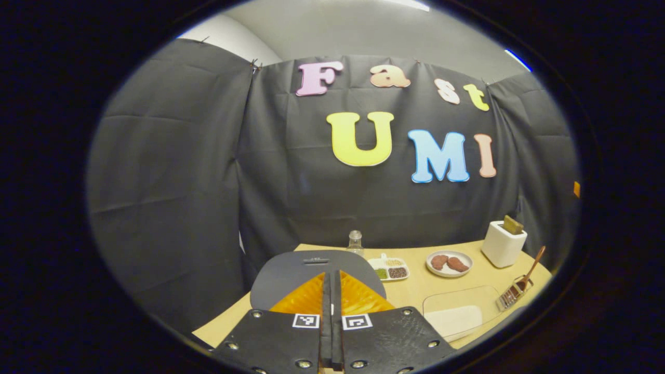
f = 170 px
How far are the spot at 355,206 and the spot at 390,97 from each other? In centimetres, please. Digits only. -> 76.9
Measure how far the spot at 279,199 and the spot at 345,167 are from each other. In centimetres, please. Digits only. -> 42.4
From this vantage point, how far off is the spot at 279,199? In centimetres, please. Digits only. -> 91.4
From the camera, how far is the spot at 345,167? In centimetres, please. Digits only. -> 85.6
